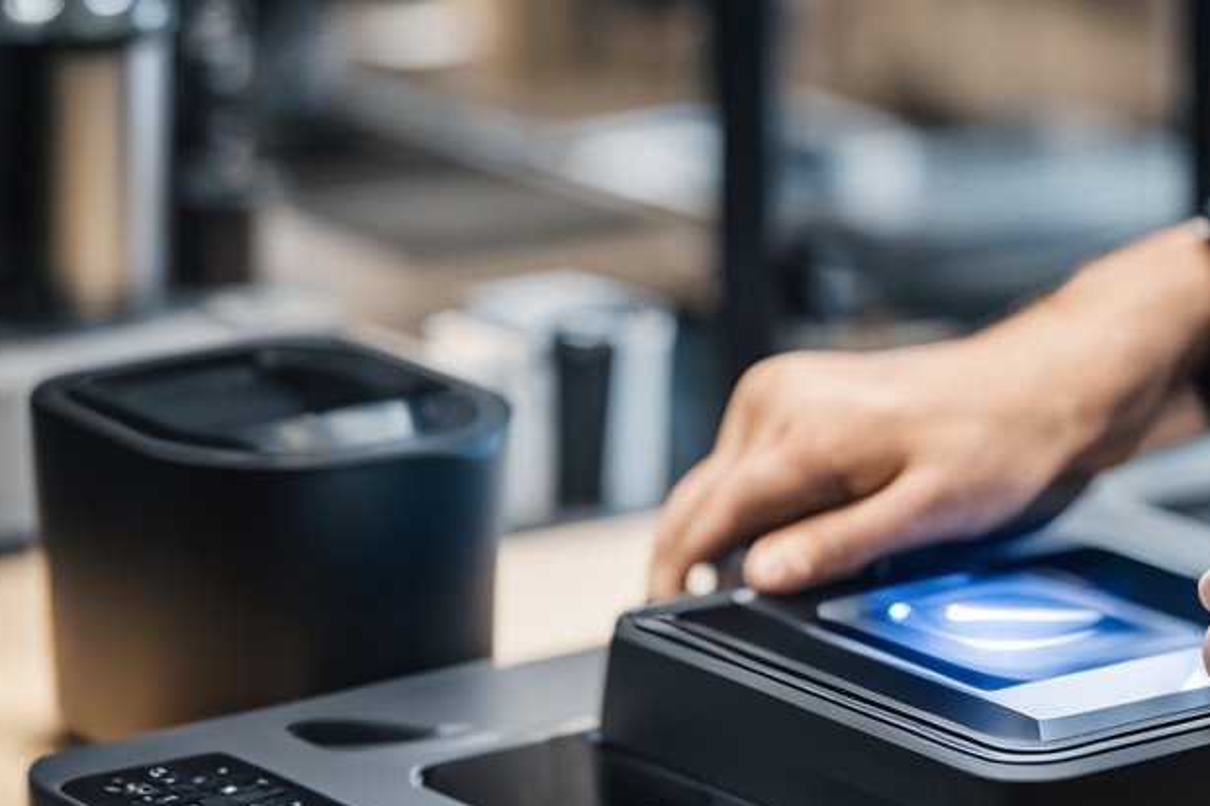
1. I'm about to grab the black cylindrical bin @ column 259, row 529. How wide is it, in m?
0.14
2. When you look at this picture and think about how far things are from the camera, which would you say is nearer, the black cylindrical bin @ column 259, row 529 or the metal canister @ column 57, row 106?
black cylindrical bin
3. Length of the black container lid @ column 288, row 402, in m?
0.15
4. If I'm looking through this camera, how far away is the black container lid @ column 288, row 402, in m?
1.33
